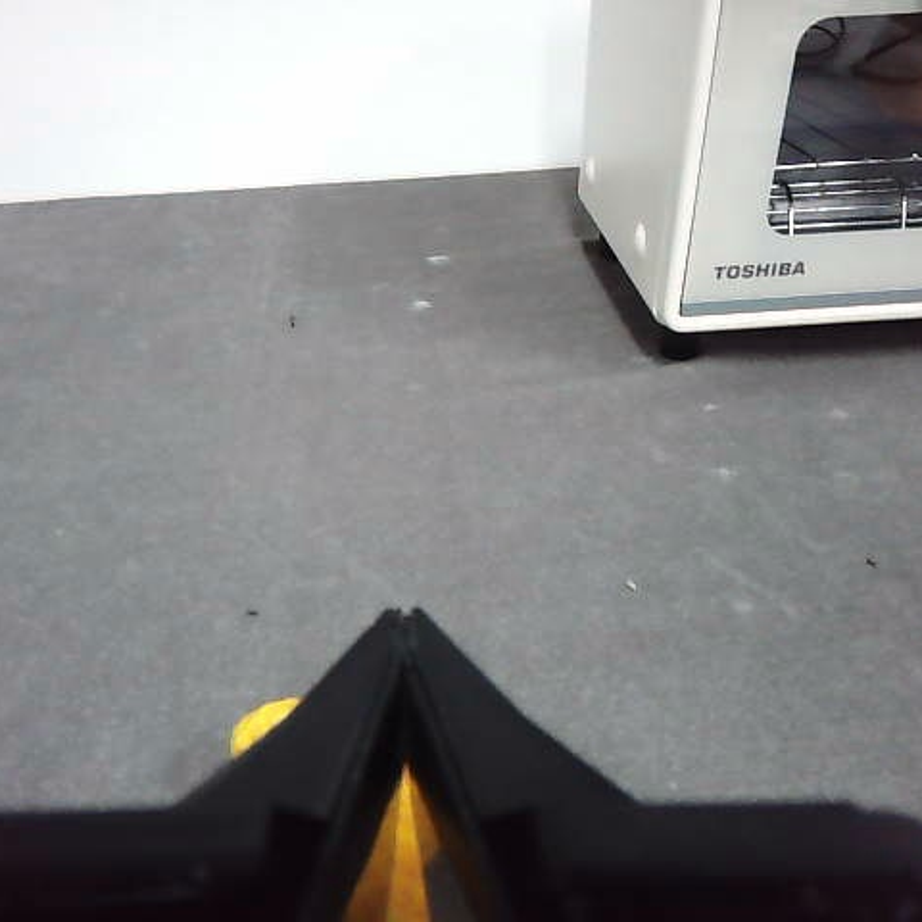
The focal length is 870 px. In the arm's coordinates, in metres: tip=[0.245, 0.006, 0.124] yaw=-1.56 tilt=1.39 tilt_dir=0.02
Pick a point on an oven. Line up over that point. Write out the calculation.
Oven: pixel (792, 164)
Spot straight below the gripper: below the picture
Offset right in the picture ≈ 0.162 m
Offset up in the picture ≈ 0.290 m
Picture right, in the arm's axes = (cos(yaw), sin(yaw)) = (cos(-1.56), sin(-1.56)) = (0.011, -1.000)
Picture up, in the arm's axes = (-sin(yaw), cos(yaw)) = (1.000, 0.011)
Move = offset right * picture right + offset up * picture up = 0.162 * (0.011, -1.000) + 0.290 * (1.000, 0.011) = (0.292, -0.159) m
New position = tip + move = (0.245, 0.006) + (0.292, -0.159) = (0.537, -0.153) m
Distance to move = sqrt(0.292^2 + (-0.159)^2) = 0.332 m
Already lined up (within 0.02 m)? 0.332 >= 0.02, so no
